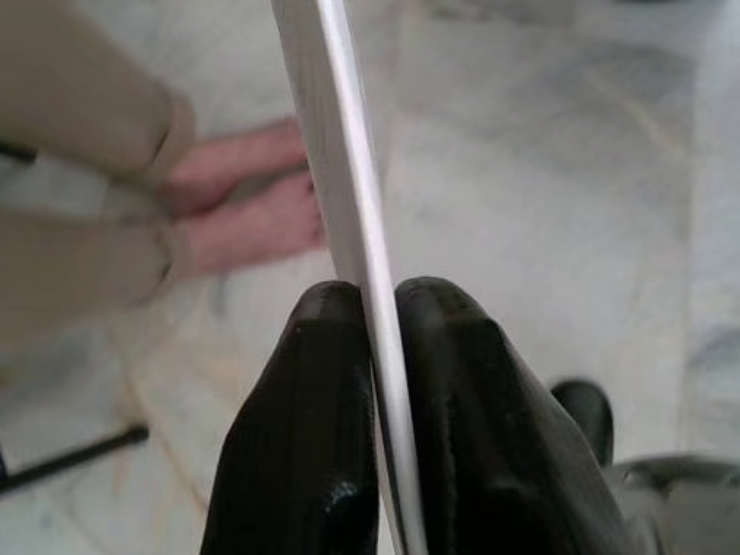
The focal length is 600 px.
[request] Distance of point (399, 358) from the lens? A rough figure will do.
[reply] 3 in, roughly.
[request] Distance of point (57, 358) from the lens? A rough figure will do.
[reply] Approximately 32 in.
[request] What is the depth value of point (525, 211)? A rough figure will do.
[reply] It's roughly 26 in from the lens.
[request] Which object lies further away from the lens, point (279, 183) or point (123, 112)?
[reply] Point (279, 183), by depth.
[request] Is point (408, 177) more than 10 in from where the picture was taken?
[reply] yes
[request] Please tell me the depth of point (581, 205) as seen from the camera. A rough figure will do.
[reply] 26 in or so.
